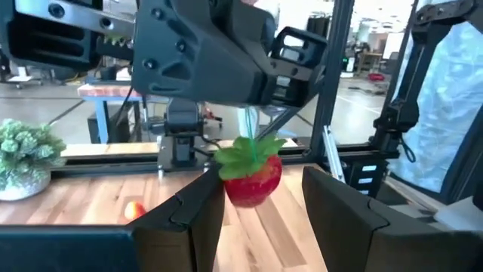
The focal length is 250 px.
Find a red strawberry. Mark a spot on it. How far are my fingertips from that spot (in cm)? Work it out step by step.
Where the fingertips would meet: at (265, 180), depth ≈ 11.0 cm
Red strawberry: at (253, 183), depth ≈ 9.9 cm
Ahead = object depth - fingertip depth = 9.9 - 11.0 = -1.1 cm
Right of the fingertips ≈ -0.6 cm
Down from the fingertips ≈ 0.0 cm
Total distance = √(ahead² + right² + down²) = √((-1.1)² + (-0.6)² + 0.0²) = 1.3 cm
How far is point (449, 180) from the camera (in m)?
1.872
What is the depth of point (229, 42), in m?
0.128
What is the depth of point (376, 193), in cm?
77.7
